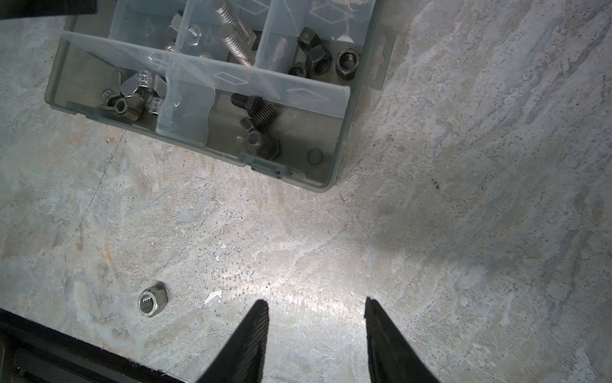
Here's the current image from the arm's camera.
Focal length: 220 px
Across and up/down, how far is the black nut near (319, 59) from where the TCP is pointing?
a: 0 in right, 4 in down
b: 0 in right, 4 in up
b
Still short of the silver nut near (154, 298) after the jaws advance 1 in straight ahead?
a: Yes
b: No
a
How far is the black nut near (319, 59) from me, looking through this camera?
a: 7 in
b: 13 in
a
